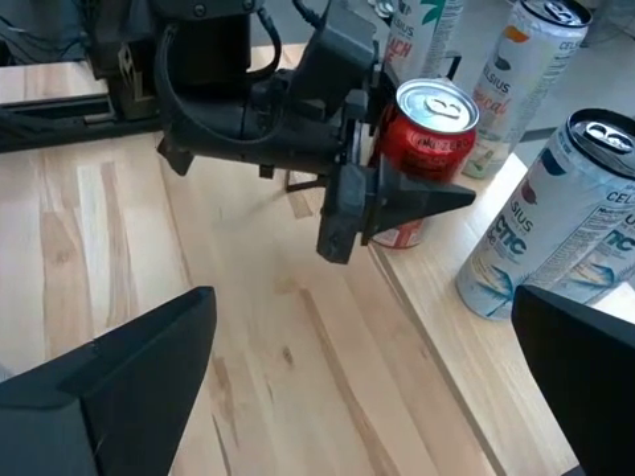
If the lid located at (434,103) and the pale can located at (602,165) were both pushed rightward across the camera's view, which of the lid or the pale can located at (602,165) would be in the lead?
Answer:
the pale can
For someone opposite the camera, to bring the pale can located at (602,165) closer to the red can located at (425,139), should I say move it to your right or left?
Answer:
right
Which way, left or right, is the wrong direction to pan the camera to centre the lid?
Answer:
left
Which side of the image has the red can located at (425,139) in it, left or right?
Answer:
right
